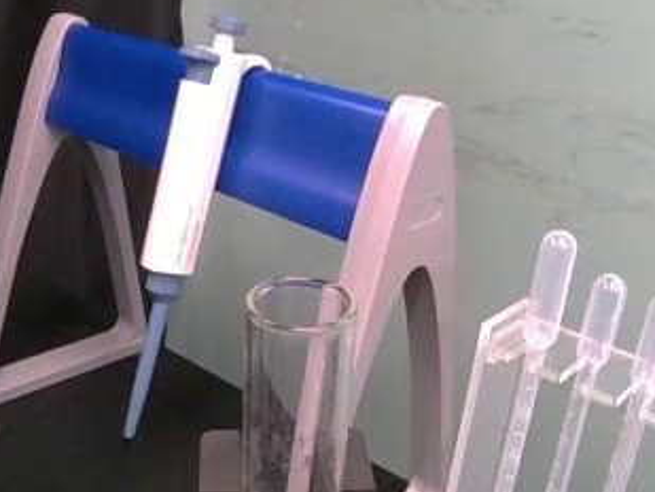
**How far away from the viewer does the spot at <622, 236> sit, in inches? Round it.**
30 inches.

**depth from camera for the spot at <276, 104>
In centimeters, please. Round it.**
43 centimeters.

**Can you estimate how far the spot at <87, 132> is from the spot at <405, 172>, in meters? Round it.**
0.24 meters.

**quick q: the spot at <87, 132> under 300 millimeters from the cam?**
Nope.

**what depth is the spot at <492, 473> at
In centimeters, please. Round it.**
41 centimeters.

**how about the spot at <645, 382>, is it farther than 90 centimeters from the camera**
Nope.

